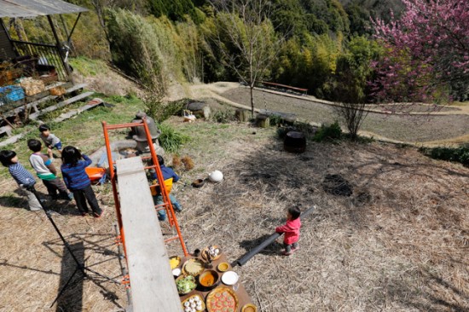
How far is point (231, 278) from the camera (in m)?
2.678
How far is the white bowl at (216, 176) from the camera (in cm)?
529.3
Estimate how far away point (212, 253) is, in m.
2.928
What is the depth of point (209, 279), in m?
2.699
